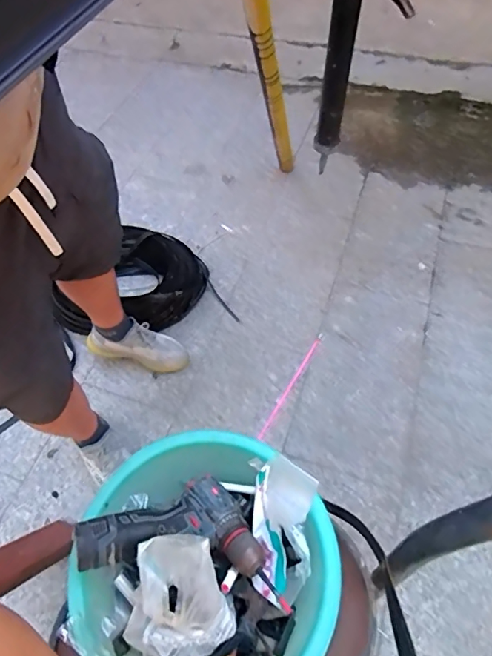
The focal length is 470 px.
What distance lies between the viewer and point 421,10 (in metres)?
2.181

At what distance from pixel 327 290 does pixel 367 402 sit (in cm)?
37.1

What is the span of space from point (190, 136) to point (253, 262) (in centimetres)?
70.7

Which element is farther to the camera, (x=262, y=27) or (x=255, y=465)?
(x=262, y=27)

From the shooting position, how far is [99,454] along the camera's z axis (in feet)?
3.620

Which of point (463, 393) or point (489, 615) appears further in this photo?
point (463, 393)

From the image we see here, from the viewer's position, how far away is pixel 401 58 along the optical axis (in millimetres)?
1954

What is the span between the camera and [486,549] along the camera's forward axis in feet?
3.590

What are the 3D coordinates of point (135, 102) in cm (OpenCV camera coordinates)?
(-52.5, -106.6, 213.7)

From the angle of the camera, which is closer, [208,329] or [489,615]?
[489,615]

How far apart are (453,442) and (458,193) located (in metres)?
0.897

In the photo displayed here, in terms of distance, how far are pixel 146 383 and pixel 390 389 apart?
657 mm

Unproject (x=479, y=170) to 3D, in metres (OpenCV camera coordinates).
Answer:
(0.839, -0.575, 1.712)

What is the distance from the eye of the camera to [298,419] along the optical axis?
4.090ft

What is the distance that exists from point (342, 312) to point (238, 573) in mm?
958

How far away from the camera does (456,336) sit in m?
1.373

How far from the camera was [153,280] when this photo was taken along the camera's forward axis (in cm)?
147.2

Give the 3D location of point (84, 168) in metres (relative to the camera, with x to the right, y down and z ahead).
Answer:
(-0.262, -0.260, 0.738)

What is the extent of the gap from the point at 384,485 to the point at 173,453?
0.649 metres

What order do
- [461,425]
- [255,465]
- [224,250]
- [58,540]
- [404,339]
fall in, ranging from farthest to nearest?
[224,250]
[404,339]
[461,425]
[58,540]
[255,465]

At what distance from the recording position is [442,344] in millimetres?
1353

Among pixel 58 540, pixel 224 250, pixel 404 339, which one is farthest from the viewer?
pixel 224 250

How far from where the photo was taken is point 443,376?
1299 millimetres
